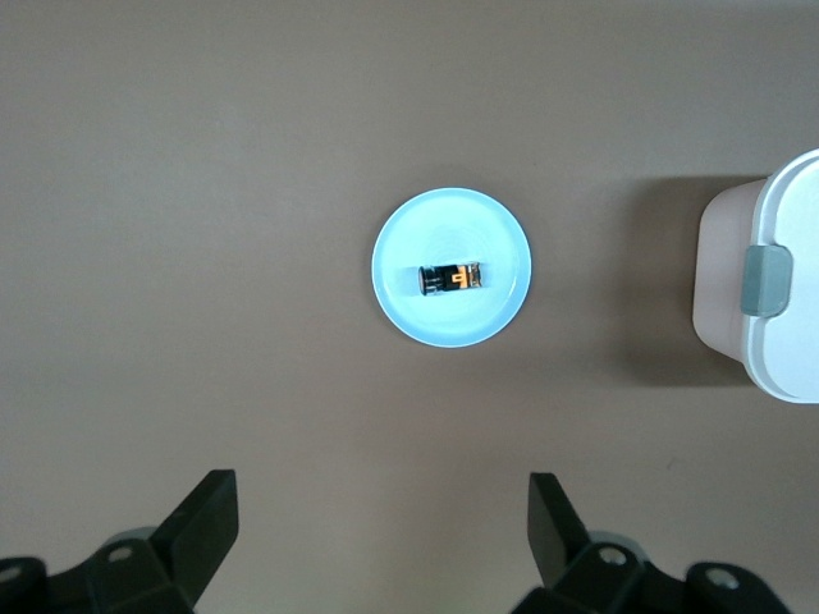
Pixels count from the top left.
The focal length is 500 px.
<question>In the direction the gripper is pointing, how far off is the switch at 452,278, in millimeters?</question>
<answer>Around 402 mm forward.</answer>
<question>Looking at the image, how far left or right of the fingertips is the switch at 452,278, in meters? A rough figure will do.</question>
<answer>Probably 0.05 m right.</answer>
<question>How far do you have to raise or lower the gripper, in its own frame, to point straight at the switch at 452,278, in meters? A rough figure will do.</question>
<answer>You'd move 0.07 m up.</answer>
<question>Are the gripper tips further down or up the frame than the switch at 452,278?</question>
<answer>The gripper tips are further down in the frame.</answer>
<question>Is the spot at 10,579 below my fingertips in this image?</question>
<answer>Yes.</answer>
